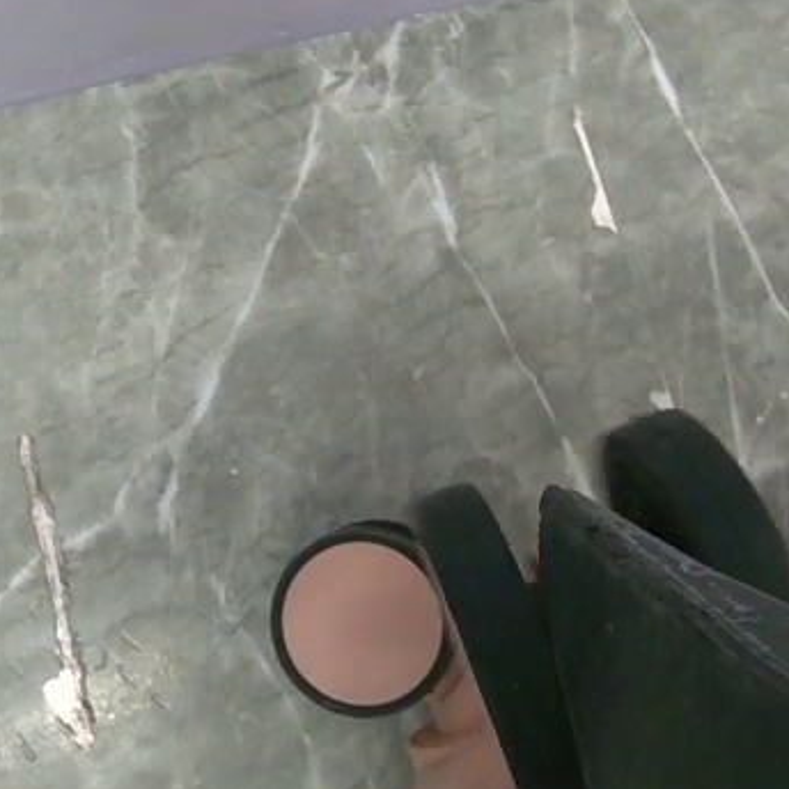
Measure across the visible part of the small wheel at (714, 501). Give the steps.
Real span ~ 3.1 cm
Endpoints: (607, 436), (788, 547)
Apparent span = sqrt((788 - 607)**2 + (547 - 436)**2) = 212 px
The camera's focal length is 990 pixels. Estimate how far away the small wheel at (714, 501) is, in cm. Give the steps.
Depth = focal length * real span / apparent span = 990 * 3.1 / 212 = 14.5 cm
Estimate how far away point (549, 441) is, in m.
0.348
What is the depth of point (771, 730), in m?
0.077
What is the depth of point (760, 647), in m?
0.086
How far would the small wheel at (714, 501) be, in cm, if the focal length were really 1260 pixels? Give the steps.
Depth = focal length * real span / apparent span = 1260 * 3.1 / 212 = 18.4 cm
